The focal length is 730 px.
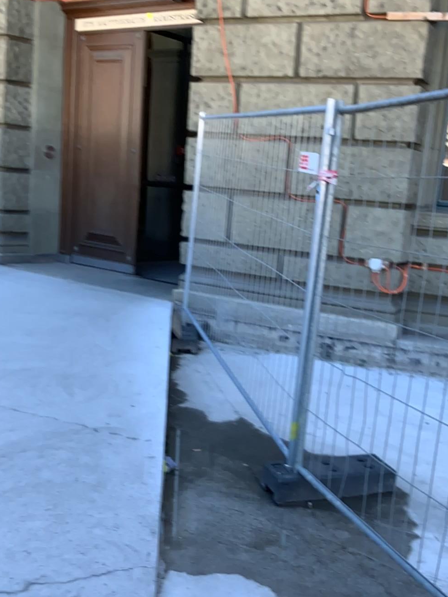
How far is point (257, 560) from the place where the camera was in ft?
10.0

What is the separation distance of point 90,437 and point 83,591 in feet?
4.60

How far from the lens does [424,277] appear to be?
2739 millimetres

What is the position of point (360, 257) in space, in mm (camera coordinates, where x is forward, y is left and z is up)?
(3166, -594, 182)

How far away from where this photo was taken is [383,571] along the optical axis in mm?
3033

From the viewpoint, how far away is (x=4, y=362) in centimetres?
501

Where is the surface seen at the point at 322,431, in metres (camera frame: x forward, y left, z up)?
(4.58, -0.62, -0.84)

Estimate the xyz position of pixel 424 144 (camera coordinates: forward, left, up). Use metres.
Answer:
(2.76, -0.77, 0.59)

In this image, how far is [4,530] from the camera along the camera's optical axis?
304 cm

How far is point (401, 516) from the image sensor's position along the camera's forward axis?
351cm

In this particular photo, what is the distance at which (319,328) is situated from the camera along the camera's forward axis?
357 cm

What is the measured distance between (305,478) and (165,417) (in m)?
1.11

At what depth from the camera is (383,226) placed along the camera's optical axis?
299cm

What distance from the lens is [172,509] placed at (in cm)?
347
